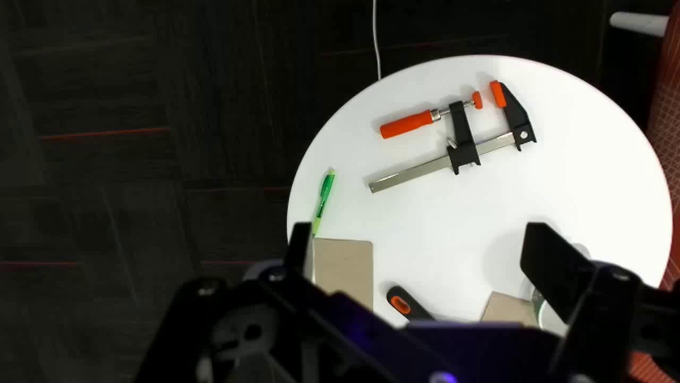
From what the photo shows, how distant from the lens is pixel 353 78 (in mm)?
1251

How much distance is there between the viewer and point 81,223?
5.274ft

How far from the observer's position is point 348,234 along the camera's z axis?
2.241 feet

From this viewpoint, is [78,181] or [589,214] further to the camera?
[78,181]

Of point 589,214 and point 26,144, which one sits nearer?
point 589,214

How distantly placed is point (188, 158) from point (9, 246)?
3.298 ft

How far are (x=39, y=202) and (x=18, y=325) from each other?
697 mm

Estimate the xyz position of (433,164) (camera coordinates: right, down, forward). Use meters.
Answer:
(0.140, -0.045, 0.611)

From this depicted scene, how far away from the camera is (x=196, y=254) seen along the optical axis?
155.1 centimetres

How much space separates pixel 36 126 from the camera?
150.3cm

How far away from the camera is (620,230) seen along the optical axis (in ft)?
1.967

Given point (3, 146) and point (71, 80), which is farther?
point (3, 146)

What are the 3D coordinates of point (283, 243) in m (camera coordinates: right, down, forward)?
(-0.226, 0.192, 1.470)

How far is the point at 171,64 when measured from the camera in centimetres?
133.5

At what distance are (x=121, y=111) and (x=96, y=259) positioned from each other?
66.5cm

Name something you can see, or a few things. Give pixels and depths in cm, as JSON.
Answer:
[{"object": "round white table", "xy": [478, 213], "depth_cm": 62.9}, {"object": "flat brown paper sheet", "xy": [345, 266], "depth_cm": 69.9}]

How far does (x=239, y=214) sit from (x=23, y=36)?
993 millimetres

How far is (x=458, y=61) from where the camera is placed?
563 mm
